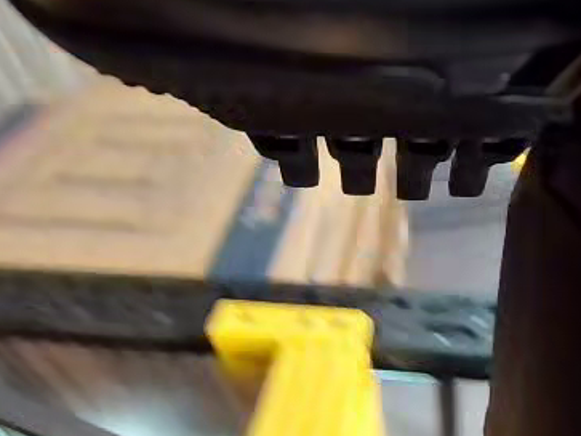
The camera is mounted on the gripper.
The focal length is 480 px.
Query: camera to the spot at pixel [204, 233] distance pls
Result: 63.5 cm
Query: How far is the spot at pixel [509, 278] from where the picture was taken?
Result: 6.2 cm
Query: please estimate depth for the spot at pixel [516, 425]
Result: 5.9 cm
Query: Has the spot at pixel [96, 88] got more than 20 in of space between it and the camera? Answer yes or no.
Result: Yes
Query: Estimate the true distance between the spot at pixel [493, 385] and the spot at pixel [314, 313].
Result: 23.9 cm
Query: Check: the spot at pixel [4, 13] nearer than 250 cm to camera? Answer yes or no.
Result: Yes
